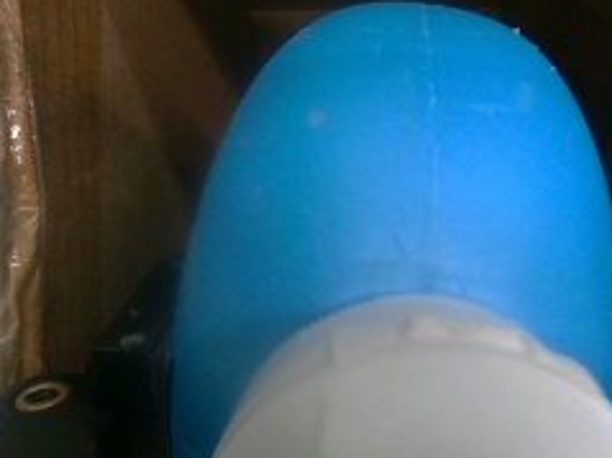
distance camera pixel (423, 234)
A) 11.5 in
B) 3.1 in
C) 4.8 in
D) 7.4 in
B
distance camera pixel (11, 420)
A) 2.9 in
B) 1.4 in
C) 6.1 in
A
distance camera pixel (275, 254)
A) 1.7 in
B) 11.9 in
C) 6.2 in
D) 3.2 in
D
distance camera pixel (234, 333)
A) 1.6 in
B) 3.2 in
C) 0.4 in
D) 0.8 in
B
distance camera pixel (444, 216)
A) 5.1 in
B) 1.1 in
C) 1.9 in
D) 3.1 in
D
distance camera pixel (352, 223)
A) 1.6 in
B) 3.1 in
B
